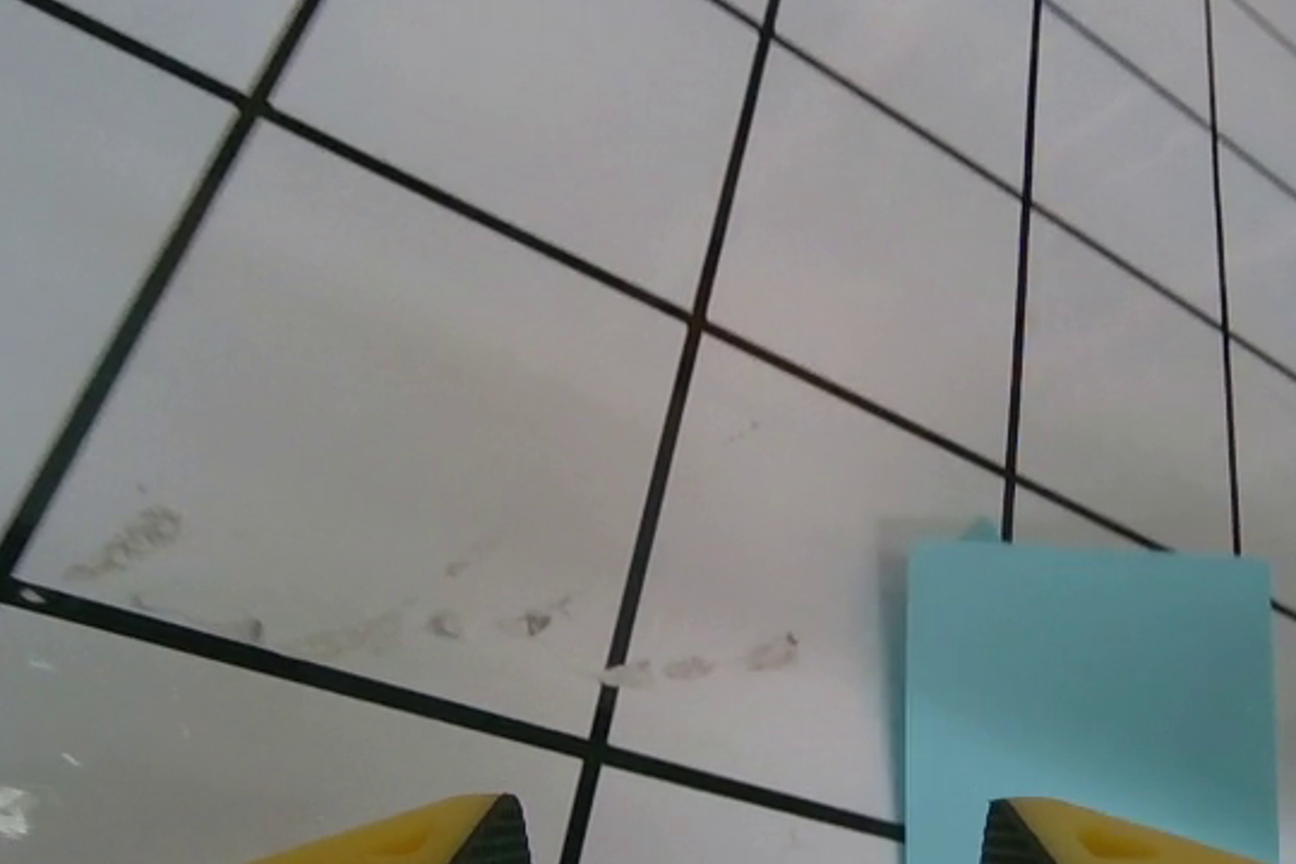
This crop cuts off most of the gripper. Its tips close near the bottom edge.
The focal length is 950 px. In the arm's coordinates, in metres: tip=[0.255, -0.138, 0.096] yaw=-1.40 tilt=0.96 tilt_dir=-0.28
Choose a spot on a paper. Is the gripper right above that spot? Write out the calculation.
Paper: at (1090, 680)
Going straight down, the gripper lands at: (482, 847)
Gap right in the picture ≈ 0.133 m
Gap up in the picture ≈ 0.038 m
Picture right, in the arm's axes = (cos(yaw), sin(yaw)) = (cos(-1.40), sin(-1.40)) = (0.170, -0.985)
Picture up, in the arm's axes = (-sin(yaw), cos(yaw)) = (0.985, 0.170)
Move = gap right * picture right + gap up * picture up = 0.133 * (0.170, -0.985) + 0.038 * (0.985, 0.170) = (0.060, -0.125) m
New position = tip + move = (0.255, -0.138) + (0.060, -0.125) = (0.315, -0.263) m
Distance to move = sqrt(0.060^2 + (-0.125)^2) = 0.139 m
Lined up (within 0.02 m)? 0.139 >= 0.02, so no
